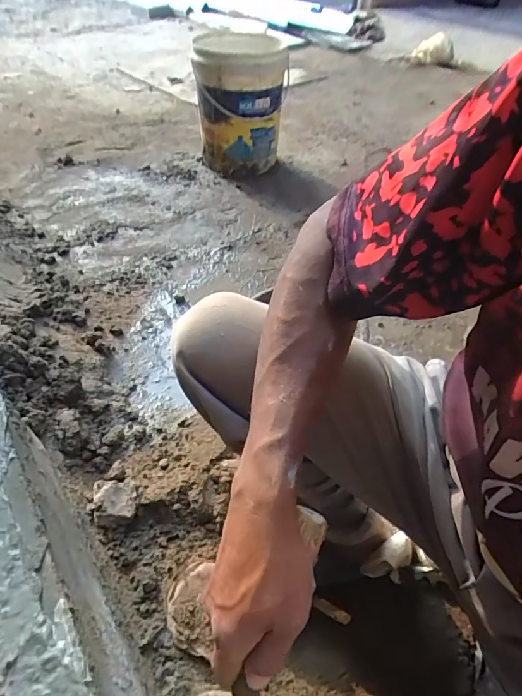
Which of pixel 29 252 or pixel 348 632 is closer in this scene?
pixel 348 632

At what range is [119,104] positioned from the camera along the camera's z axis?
2.084 metres

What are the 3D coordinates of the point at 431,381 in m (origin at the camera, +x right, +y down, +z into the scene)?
(0.190, 0.037, 0.478)

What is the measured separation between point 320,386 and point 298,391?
2.0 cm

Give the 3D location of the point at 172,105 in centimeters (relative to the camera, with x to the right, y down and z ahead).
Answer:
(-43.2, -119.0, 211.0)

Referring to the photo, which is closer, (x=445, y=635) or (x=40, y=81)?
(x=445, y=635)

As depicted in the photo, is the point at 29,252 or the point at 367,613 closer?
the point at 367,613

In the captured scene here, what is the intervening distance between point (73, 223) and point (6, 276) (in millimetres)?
349

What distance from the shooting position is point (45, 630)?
1.254 feet

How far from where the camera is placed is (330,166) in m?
1.672

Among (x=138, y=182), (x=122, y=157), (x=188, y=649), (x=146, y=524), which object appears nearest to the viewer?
(x=188, y=649)

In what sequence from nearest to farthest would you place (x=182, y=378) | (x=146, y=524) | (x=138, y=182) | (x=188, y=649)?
(x=182, y=378) < (x=188, y=649) < (x=146, y=524) < (x=138, y=182)

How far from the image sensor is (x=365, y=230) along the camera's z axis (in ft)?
0.974

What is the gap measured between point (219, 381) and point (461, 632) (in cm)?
48.5

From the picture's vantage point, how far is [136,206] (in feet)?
4.576

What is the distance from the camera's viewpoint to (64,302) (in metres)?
1.020

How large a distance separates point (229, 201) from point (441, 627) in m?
1.288

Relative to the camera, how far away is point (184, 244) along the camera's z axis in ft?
4.157

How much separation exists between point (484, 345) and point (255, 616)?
22.3cm

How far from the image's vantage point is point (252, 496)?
11.02 inches

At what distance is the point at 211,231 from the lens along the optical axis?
4.294 ft

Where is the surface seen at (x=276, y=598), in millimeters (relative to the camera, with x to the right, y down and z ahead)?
(10, 154, 265)

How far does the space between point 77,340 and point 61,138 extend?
128.2 cm
